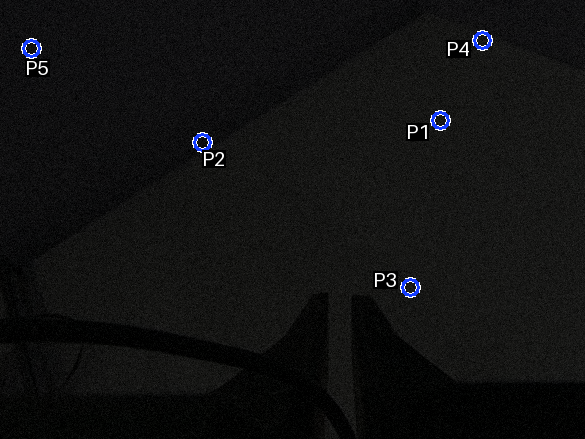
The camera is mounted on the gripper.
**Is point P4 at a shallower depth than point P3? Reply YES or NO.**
NO.

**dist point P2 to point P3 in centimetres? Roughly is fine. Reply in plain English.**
Around 43 cm, point to point.

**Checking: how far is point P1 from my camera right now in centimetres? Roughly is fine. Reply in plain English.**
I'd say 64 cm.

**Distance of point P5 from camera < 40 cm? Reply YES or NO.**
NO.

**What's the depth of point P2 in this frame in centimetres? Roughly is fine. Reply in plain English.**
79 cm from the camera.

